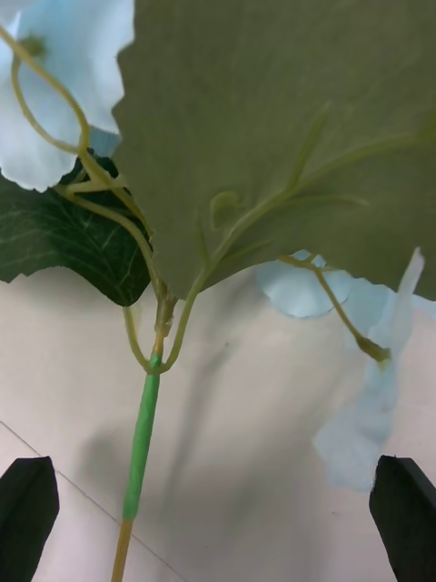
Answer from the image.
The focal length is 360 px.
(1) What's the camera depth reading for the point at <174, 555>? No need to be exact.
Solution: roughly 13 cm
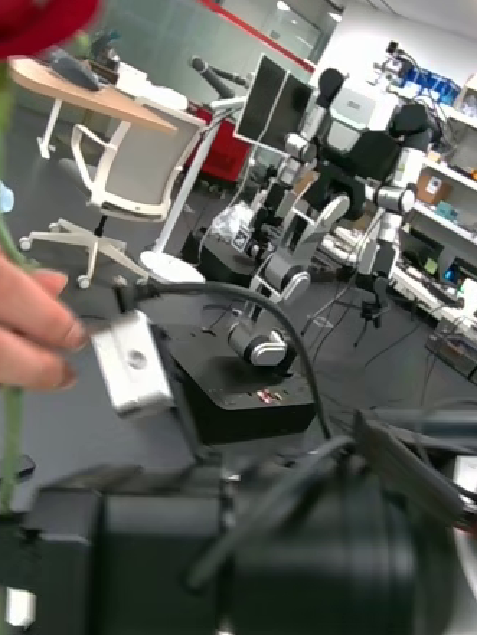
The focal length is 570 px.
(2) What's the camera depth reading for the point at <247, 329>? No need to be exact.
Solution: roughly 247 cm
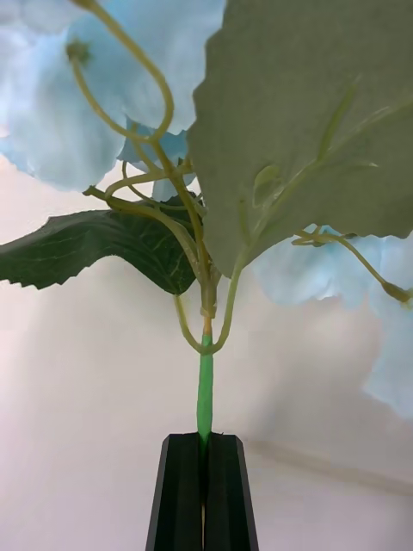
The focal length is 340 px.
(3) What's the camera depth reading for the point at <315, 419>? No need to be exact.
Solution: roughly 21 cm
